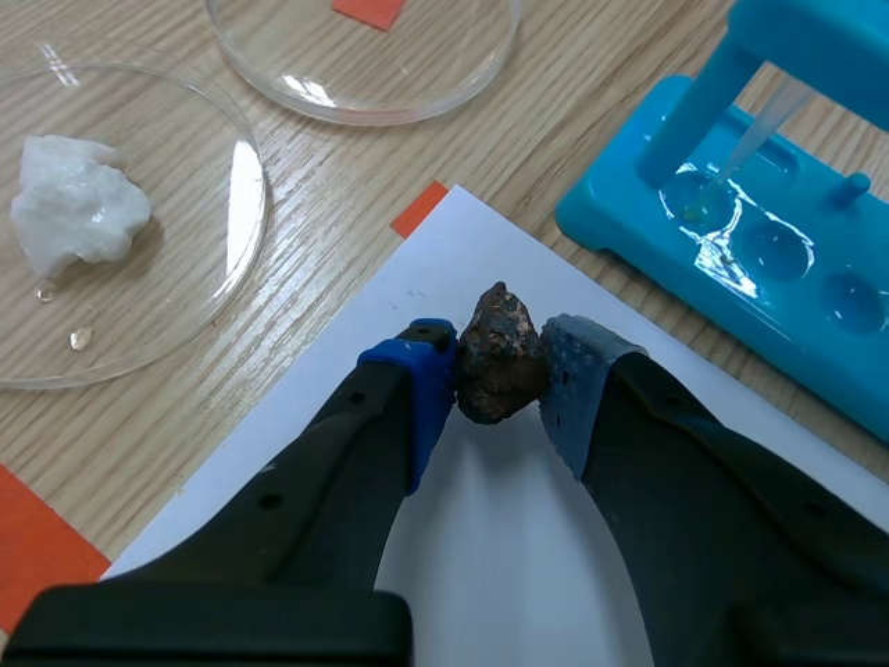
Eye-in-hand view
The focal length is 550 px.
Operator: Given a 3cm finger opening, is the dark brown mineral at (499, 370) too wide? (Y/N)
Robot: N
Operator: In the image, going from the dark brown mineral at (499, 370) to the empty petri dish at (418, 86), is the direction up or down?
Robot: up
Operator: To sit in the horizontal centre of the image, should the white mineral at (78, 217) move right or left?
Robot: right
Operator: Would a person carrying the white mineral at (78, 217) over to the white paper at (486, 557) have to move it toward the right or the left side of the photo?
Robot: right
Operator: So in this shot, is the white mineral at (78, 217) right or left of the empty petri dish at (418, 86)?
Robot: left
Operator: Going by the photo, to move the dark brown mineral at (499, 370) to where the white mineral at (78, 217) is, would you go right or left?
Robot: left
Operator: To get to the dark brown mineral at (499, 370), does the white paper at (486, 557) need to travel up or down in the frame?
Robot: up
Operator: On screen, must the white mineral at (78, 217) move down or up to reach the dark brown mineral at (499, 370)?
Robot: down
